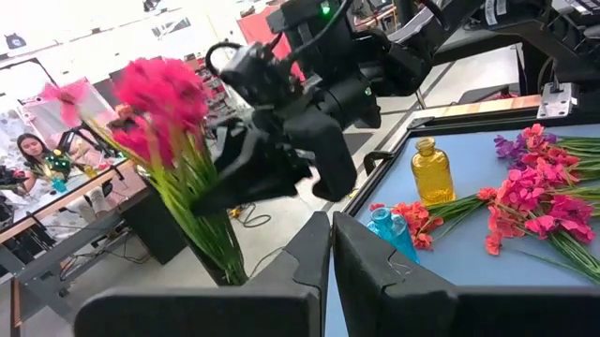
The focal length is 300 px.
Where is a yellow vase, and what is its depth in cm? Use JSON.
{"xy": [429, 163], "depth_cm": 52.2}
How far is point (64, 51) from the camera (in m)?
3.632
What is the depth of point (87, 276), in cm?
296.0
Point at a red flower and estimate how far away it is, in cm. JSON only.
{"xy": [486, 195], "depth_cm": 49.0}
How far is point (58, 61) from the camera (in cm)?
358.0
